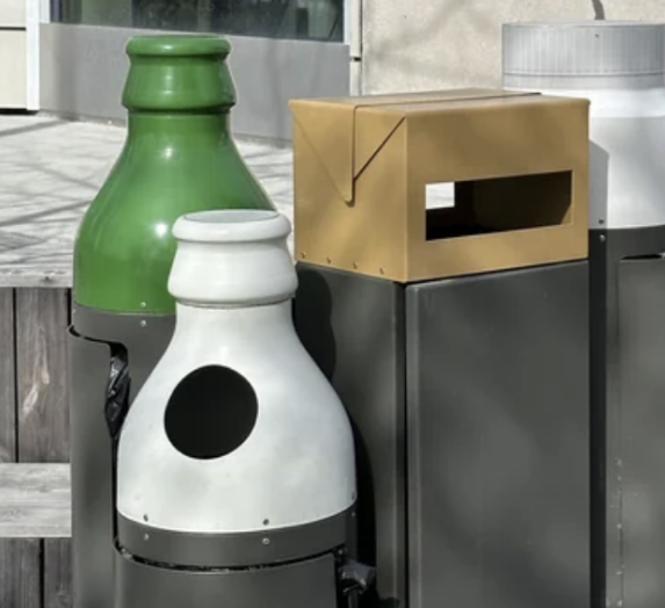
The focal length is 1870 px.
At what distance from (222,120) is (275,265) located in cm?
47

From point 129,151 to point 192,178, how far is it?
0.41 ft

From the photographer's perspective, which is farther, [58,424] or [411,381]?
[58,424]

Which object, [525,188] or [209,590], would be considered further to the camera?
[525,188]

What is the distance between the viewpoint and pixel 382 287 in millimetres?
2613

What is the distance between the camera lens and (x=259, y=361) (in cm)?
244

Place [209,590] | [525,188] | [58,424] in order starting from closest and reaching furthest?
[209,590]
[525,188]
[58,424]

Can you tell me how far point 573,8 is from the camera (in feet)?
26.2

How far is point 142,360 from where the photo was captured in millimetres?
2806

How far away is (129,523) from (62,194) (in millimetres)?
4929

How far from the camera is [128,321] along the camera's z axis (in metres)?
2.81

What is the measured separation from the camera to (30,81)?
10691 mm

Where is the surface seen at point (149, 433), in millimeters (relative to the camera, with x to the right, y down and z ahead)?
(-242, 171, 2477)

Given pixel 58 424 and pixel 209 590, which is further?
pixel 58 424

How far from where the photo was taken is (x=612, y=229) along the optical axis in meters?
2.89

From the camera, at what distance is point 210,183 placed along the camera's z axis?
2801 mm

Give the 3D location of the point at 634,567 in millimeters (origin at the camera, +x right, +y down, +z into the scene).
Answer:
(478, 418, 2931)

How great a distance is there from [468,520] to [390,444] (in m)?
0.16

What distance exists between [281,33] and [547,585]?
6.57m

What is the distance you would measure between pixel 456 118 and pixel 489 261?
0.70 feet

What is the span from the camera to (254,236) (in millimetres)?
2456

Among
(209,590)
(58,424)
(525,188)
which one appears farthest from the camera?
(58,424)

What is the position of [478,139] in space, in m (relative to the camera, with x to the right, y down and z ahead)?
(0.21, -0.23, 2.64)
